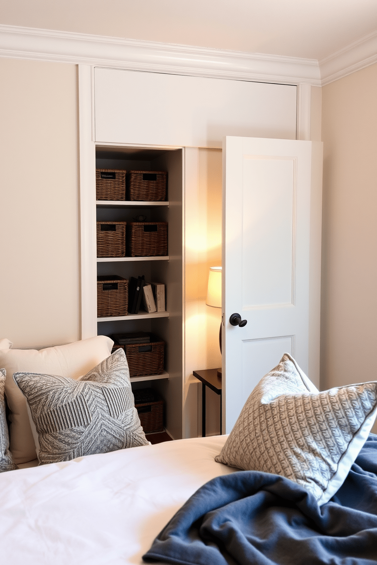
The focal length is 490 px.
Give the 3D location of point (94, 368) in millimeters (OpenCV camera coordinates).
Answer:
(-414, 382, 2146)

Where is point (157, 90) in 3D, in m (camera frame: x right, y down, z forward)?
(-0.18, -1.10, 2.78)

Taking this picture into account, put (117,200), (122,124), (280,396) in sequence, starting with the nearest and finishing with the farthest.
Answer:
(280,396), (122,124), (117,200)

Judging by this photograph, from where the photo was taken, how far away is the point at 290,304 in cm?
299

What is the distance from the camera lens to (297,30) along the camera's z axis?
2508 millimetres

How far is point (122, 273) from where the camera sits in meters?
3.89

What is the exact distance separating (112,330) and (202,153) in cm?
159

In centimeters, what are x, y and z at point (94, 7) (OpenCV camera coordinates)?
(-43, -127, 224)

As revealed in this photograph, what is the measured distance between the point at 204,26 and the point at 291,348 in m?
1.88

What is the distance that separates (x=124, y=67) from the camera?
2.71 metres

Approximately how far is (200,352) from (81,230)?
1.07m

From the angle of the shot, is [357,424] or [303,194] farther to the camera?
[303,194]

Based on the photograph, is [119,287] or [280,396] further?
[119,287]

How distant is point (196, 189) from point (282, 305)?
2.91ft

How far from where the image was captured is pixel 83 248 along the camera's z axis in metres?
2.75

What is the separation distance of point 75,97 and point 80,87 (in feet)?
0.19

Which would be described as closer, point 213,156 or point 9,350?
point 9,350

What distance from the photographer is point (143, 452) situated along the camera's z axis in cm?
181

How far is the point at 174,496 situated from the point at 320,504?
43cm

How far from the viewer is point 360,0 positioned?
2.17m

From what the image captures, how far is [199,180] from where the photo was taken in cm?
298

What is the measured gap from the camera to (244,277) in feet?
9.25

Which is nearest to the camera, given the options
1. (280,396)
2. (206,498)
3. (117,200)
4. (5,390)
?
(206,498)
